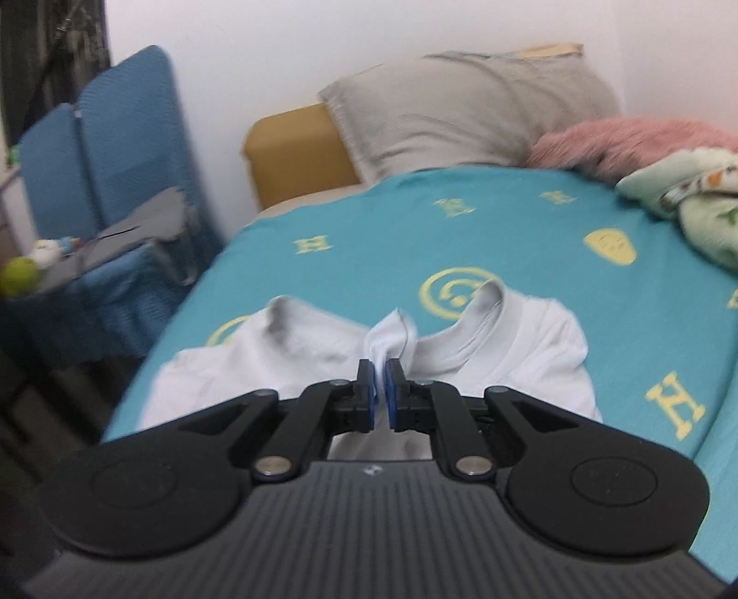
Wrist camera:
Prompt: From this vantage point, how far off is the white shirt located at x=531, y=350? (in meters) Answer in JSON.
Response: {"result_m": 0.168}

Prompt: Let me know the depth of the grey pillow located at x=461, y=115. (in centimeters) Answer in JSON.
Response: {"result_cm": 58.1}

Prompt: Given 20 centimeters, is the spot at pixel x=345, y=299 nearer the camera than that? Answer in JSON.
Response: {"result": false}

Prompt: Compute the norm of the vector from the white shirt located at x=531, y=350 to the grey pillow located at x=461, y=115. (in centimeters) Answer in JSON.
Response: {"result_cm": 55.3}

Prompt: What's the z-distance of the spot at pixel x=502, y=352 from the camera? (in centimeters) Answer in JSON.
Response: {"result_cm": 17.0}

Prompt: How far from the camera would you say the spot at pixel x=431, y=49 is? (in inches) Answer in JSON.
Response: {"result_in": 27.3}

